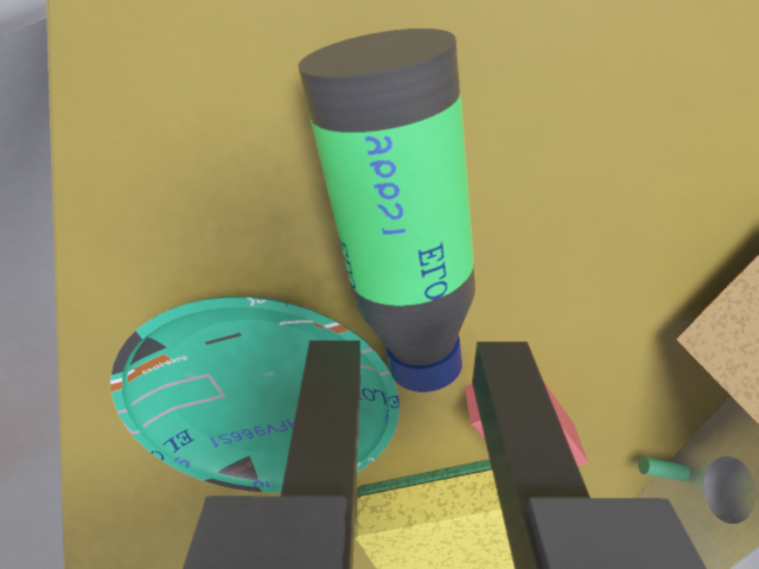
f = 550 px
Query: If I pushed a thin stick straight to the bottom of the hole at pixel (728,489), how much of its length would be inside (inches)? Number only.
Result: 0.4
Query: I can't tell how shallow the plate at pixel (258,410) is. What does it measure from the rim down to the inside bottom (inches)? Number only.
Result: 0.4
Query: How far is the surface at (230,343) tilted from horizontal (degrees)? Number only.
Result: 0
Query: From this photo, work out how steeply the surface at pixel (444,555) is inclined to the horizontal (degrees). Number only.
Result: 0
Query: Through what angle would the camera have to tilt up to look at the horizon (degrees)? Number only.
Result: 54
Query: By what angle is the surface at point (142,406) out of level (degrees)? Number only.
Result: 33
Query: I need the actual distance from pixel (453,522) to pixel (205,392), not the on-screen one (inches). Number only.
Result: 5.5
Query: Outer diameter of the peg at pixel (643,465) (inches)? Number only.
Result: 0.4
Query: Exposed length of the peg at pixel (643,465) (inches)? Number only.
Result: 0.9
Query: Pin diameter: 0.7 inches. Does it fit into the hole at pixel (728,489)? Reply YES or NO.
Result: YES
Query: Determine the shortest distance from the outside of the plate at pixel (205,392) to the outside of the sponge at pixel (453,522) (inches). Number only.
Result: 1.0
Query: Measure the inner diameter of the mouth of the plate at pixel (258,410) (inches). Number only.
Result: 4.8
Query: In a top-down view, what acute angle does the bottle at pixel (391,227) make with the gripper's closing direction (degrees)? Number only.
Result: 80
